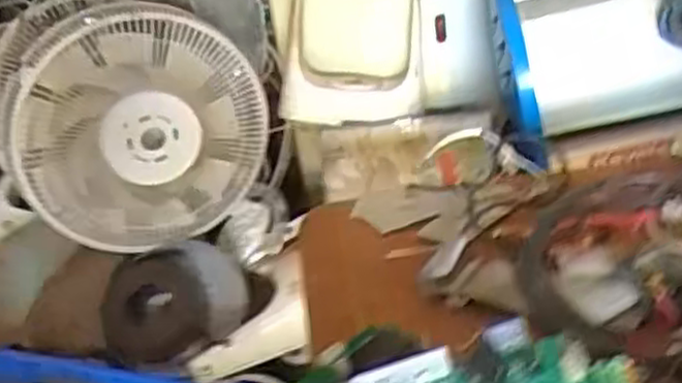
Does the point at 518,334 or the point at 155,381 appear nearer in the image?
the point at 518,334

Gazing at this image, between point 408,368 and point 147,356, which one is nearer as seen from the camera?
point 408,368

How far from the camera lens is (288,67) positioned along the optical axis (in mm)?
1238

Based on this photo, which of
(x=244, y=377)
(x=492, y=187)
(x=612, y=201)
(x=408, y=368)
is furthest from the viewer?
(x=244, y=377)

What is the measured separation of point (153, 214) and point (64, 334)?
0.205 metres

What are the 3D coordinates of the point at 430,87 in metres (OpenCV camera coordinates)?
(0.137, -0.160, 1.213)

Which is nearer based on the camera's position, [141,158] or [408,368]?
[408,368]

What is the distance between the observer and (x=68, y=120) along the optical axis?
4.023ft

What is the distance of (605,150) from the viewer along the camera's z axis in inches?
41.54

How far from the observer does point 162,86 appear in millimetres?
1225

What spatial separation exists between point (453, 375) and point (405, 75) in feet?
2.548

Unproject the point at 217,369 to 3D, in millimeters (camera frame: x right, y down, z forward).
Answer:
(-161, 235, 1107)

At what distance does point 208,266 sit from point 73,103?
1.010 ft

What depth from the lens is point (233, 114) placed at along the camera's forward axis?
1.231 meters

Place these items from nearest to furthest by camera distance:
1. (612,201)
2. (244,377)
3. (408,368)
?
(408,368) < (612,201) < (244,377)

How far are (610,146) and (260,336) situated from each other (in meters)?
0.536

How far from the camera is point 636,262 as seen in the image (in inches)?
22.75

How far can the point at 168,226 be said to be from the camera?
4.046 ft

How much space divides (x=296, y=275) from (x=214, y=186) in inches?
8.39

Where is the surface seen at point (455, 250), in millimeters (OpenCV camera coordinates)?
(91, 47, 635)

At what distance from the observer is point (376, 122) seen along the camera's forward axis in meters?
1.205

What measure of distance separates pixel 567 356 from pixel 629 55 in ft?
2.375

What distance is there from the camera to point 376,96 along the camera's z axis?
120.4 centimetres
